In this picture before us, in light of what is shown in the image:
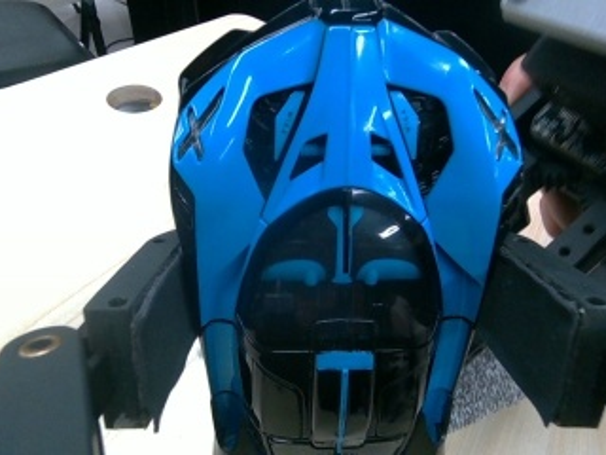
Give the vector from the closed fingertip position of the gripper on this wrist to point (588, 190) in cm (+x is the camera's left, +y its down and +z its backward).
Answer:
(-9.6, -2.1, -3.6)

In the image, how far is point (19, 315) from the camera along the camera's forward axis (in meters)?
0.227

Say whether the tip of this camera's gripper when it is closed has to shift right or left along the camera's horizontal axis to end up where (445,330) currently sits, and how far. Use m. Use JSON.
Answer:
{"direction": "right", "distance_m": 0.021}

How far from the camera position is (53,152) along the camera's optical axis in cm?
32.0

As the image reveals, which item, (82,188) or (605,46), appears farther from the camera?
(82,188)

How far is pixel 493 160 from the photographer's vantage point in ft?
0.229

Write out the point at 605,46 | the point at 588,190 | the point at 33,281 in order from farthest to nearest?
1. the point at 33,281
2. the point at 588,190
3. the point at 605,46

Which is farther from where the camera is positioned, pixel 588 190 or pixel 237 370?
pixel 588 190

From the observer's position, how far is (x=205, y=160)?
0.070 metres

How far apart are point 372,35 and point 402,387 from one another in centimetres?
6.5

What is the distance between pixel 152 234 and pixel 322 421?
0.229 metres

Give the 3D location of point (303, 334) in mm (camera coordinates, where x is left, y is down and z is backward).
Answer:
(0, 20, -77)

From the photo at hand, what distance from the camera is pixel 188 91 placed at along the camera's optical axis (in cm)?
7.2

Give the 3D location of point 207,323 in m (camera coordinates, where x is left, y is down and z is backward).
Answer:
(0.019, 0.019, -0.082)

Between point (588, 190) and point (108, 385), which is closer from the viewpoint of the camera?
point (108, 385)

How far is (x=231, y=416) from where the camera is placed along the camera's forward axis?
8.8cm

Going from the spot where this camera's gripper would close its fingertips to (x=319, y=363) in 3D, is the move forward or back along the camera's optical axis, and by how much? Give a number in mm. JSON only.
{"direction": "back", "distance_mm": 36}

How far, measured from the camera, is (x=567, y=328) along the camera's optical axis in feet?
0.200

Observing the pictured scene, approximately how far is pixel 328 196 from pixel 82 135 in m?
0.337

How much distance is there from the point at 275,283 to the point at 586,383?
0.051m

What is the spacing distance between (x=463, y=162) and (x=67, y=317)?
237mm

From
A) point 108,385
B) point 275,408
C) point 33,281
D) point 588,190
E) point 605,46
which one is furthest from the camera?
point 33,281

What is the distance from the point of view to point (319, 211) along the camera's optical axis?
0.231ft

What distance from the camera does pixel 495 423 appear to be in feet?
0.760

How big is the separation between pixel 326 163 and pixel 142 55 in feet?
1.469

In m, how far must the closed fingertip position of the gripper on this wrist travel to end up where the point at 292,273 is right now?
0.040

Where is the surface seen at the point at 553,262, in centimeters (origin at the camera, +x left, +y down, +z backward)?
(-4.4, 0.6, -7.3)
